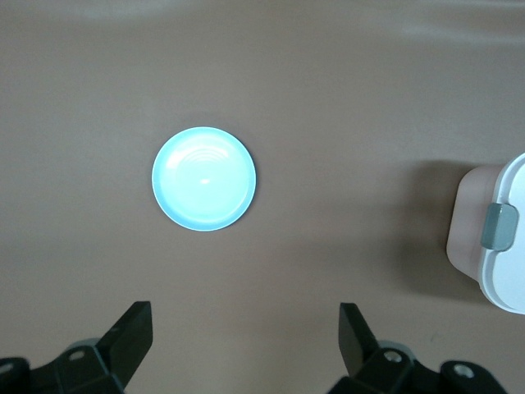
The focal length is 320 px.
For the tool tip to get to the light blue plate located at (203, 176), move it 10 centimeters to the left, 7 centimeters up and 42 centimeters forward.
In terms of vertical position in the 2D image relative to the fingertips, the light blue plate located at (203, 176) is further up.
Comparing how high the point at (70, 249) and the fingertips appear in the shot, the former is higher.
